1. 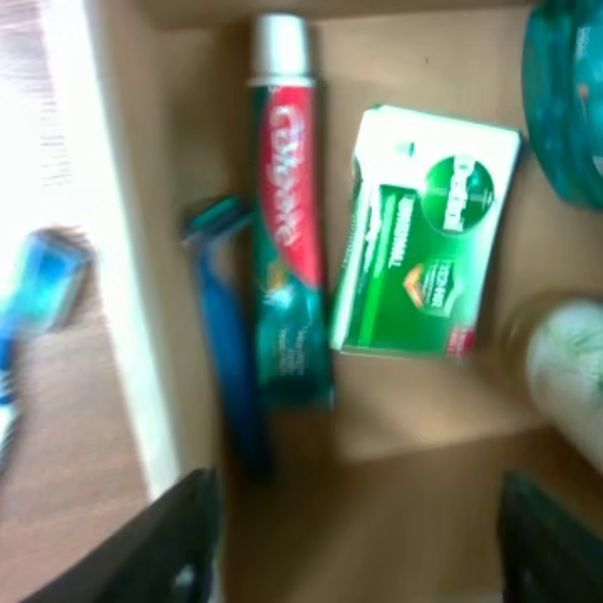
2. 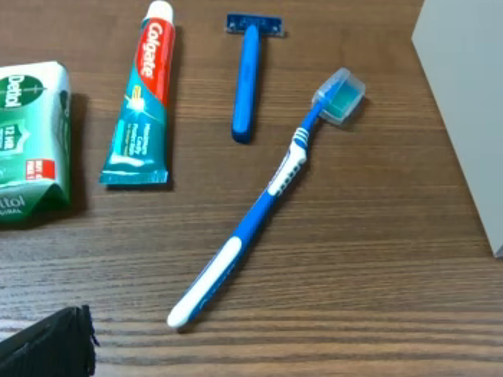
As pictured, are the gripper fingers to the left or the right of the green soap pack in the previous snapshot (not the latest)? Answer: left
